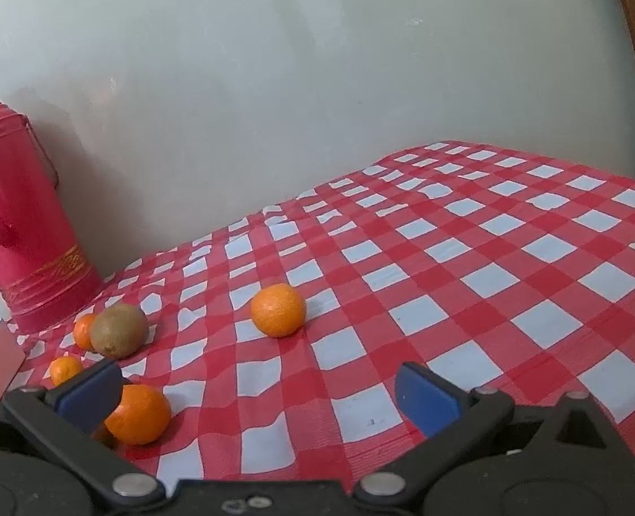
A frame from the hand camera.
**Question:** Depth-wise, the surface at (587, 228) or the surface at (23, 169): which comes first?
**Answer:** the surface at (587, 228)

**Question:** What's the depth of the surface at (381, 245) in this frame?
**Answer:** 368 mm

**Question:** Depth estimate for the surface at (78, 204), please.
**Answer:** 567 mm

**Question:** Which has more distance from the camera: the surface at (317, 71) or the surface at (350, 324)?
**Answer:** the surface at (317, 71)

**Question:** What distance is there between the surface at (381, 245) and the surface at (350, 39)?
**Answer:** 383 mm

